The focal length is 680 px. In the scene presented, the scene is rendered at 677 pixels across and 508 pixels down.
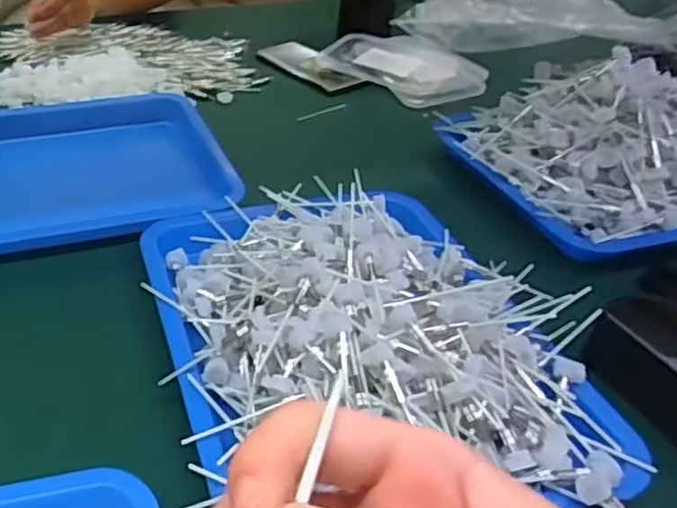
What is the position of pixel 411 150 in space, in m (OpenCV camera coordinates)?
(0.078, -0.116, 0.782)

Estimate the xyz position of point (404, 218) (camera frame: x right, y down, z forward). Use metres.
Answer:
(0.056, -0.032, 0.629)

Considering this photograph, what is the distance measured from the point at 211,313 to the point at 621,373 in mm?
294

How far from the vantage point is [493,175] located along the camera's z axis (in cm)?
71.2

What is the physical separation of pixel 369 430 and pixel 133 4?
1041 millimetres

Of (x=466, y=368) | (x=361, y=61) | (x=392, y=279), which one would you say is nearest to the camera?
(x=466, y=368)

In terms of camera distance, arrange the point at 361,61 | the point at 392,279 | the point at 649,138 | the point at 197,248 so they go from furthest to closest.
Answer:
the point at 361,61, the point at 649,138, the point at 197,248, the point at 392,279

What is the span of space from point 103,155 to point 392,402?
52.0cm

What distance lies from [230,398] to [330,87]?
23.14 inches

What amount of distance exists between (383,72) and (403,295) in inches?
22.84

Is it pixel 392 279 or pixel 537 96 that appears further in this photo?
pixel 537 96

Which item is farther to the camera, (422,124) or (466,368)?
(422,124)

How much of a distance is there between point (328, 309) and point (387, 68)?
1.979 ft

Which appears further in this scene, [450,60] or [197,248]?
[450,60]

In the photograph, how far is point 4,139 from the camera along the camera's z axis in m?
0.719

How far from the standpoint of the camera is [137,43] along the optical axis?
0.897 metres

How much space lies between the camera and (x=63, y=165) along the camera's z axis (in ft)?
2.473

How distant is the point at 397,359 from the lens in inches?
16.84

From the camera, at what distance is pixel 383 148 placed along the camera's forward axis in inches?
31.12

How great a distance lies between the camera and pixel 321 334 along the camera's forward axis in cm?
42.5

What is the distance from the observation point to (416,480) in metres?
0.165

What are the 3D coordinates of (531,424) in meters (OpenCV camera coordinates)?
(0.111, 0.101, 0.443)

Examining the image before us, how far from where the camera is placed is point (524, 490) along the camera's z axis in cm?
17.1
